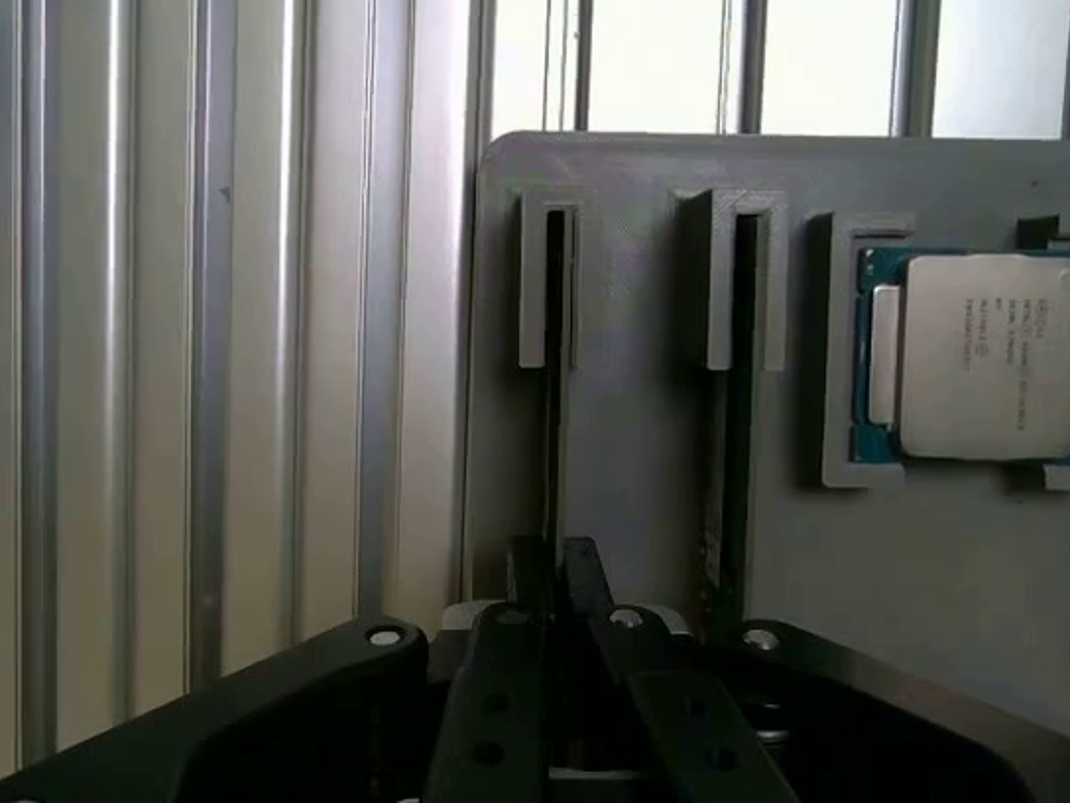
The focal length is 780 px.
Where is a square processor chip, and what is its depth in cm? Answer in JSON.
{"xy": [982, 361], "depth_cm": 15.7}
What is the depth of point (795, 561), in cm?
17.3
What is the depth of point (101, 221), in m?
0.178
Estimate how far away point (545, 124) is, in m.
0.177
